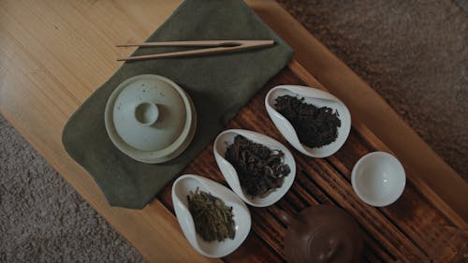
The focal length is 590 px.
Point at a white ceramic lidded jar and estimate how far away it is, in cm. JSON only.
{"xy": [150, 118], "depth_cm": 62.6}
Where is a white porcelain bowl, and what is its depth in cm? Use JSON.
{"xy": [317, 102], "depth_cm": 68.8}
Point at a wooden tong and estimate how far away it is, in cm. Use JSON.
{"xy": [212, 50], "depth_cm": 68.2}
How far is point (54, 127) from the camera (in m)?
0.707
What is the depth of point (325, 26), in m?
0.906
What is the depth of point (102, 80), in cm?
70.6
